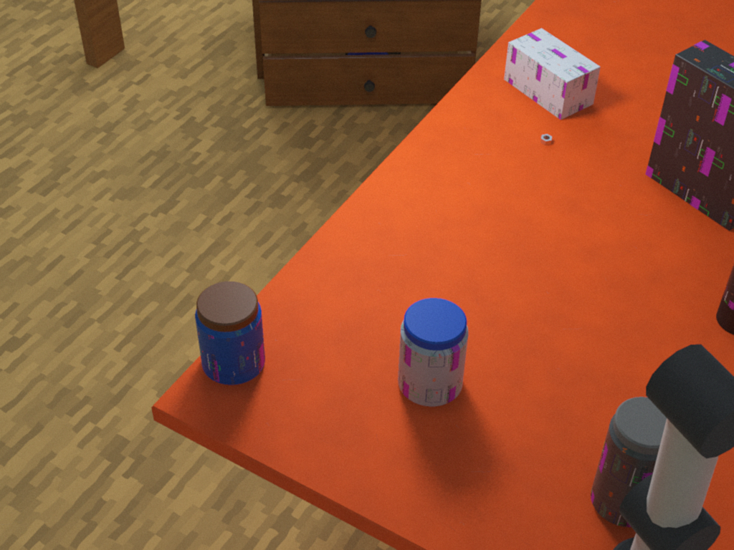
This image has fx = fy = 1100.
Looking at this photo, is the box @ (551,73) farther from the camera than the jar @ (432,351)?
Yes
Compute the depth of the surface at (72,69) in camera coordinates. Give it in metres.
Approx. 2.89 meters
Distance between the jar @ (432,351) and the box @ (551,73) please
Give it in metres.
Approx. 0.64 meters
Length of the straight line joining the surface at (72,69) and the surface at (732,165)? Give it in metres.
Approx. 1.93 meters
